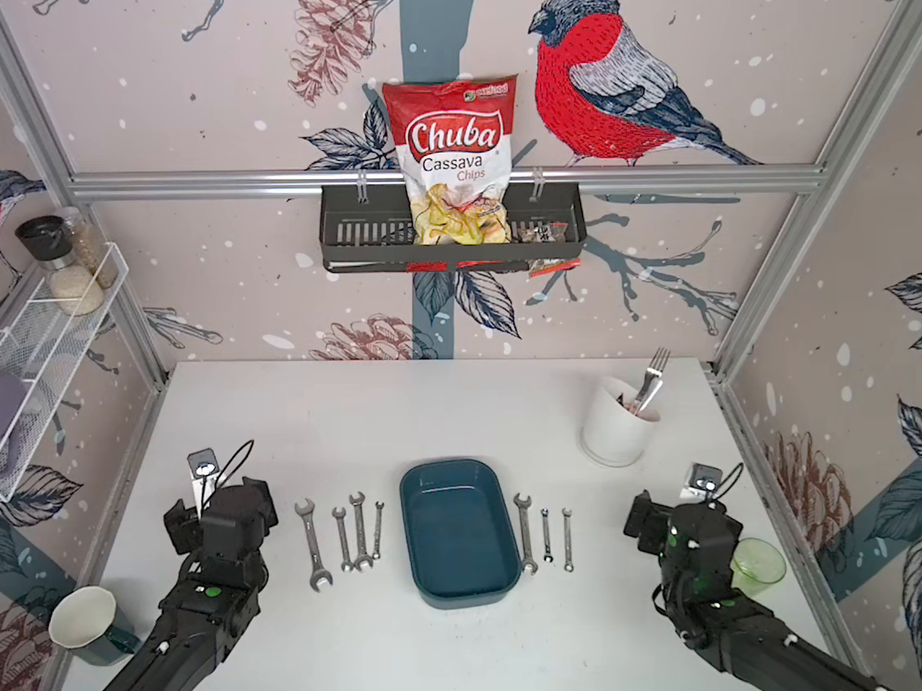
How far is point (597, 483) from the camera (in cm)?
106.4
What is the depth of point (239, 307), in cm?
115.9
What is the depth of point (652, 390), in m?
1.037
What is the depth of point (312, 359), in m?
1.263
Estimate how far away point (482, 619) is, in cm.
90.0
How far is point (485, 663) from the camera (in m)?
0.860
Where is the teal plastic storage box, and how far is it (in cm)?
(458, 519), 100.3 cm
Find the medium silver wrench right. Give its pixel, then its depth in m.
(521, 502), 1.033 m
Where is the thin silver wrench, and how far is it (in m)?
(378, 553), 0.972 m
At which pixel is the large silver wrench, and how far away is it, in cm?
(320, 577), 94.0 cm
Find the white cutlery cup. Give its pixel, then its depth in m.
(610, 438), 1.042 m
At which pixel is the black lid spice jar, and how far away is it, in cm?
(77, 292), 84.5 cm
